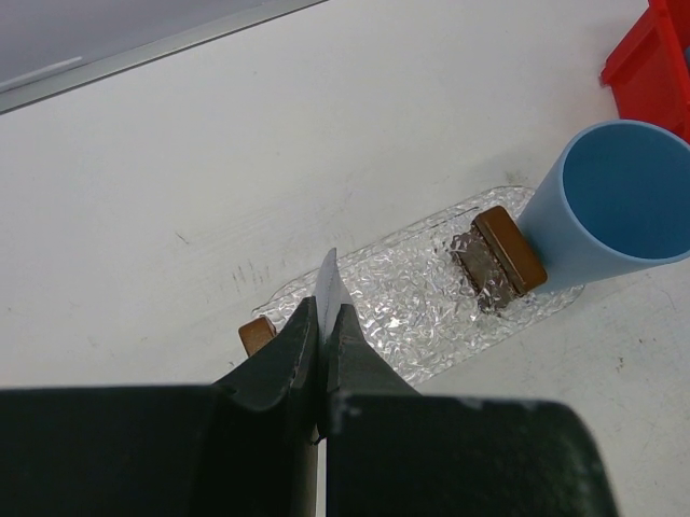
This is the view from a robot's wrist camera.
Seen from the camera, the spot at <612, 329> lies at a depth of 0.34 m.
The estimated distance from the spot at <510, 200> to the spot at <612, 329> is 0.13 m.
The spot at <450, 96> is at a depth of 0.40 m.
